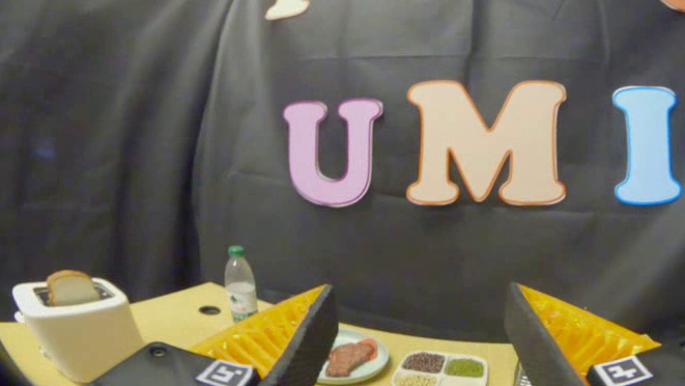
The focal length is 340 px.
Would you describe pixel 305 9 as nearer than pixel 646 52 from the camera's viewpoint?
No

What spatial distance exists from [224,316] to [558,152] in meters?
0.88

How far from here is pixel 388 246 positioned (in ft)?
2.60

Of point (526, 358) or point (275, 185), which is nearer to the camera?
point (526, 358)

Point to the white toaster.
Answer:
[80, 337]

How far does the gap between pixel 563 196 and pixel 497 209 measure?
14.3cm

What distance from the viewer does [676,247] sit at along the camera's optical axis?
0.44 meters

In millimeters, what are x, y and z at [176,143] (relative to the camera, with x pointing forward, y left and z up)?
(1036, 567, 166)

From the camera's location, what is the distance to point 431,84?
0.71 m

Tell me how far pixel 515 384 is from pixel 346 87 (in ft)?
2.73

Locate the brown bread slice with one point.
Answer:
(70,286)

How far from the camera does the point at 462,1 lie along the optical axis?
664 millimetres

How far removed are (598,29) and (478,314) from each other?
32.03 inches

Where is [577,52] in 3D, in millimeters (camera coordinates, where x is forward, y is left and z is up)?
(543, -495, 348)

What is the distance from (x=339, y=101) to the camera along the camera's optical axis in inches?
33.10

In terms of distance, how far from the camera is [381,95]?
78.0 centimetres

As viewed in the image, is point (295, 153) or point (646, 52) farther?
point (295, 153)

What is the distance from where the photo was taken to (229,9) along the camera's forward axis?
107.7cm

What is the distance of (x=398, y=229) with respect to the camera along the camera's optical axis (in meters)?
0.78
